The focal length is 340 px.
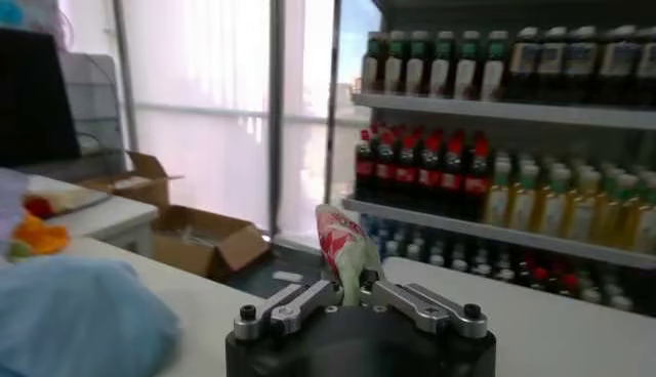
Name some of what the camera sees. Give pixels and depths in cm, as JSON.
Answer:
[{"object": "blue cloth", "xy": [83, 322], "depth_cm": 32.2}]

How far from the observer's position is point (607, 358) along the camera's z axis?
0.437 metres

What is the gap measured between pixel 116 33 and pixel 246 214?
1.532 meters

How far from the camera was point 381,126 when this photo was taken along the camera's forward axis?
133.0cm

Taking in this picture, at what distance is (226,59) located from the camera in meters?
2.048

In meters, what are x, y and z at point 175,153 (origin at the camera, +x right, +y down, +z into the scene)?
(-1.081, -0.289, 2.389)

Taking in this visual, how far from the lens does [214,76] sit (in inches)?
82.97

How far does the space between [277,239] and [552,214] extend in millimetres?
1606

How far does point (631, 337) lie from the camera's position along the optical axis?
0.476 m

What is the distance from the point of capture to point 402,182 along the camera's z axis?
1.118 m

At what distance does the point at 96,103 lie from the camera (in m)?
2.372

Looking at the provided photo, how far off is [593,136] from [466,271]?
0.636 metres

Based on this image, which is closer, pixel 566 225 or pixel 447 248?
pixel 566 225

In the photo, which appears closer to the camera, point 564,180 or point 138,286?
point 138,286

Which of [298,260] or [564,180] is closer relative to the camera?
[564,180]

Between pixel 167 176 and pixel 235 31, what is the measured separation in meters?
1.068

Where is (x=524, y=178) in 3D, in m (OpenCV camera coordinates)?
(0.573, -0.044, 0.982)

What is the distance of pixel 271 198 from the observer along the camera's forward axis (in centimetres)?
212.5
